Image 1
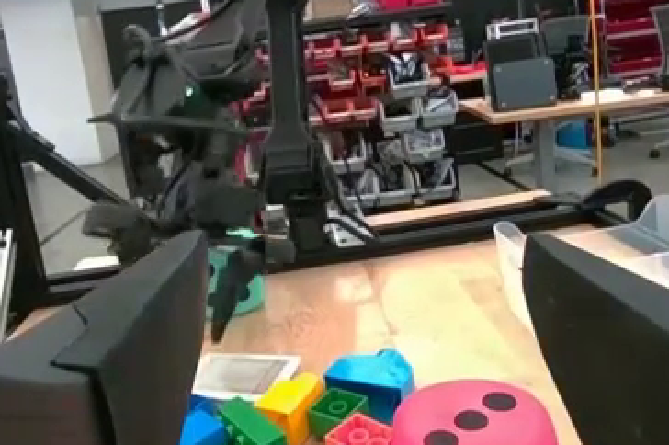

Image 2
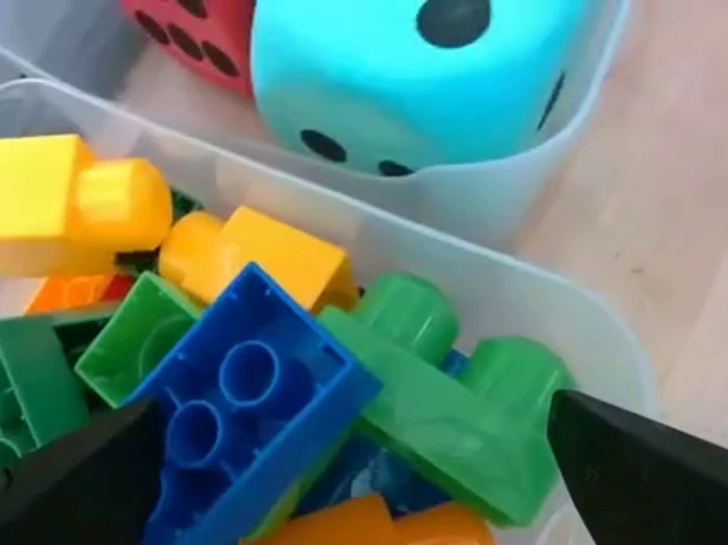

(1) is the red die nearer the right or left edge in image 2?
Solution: Left
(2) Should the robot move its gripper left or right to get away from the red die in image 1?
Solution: Left
